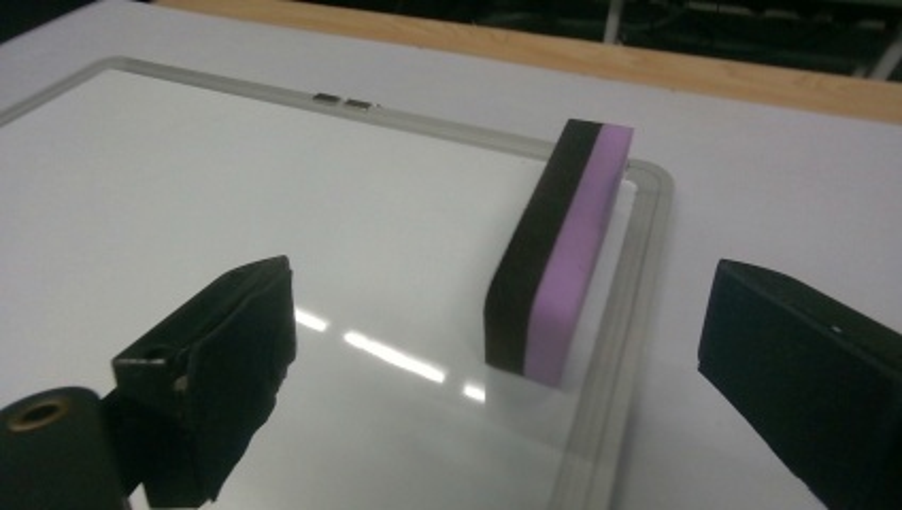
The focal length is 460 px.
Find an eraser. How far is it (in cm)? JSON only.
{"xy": [560, 247], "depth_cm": 15.3}
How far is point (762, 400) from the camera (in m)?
0.07
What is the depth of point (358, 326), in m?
0.20
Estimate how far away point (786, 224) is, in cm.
23.0
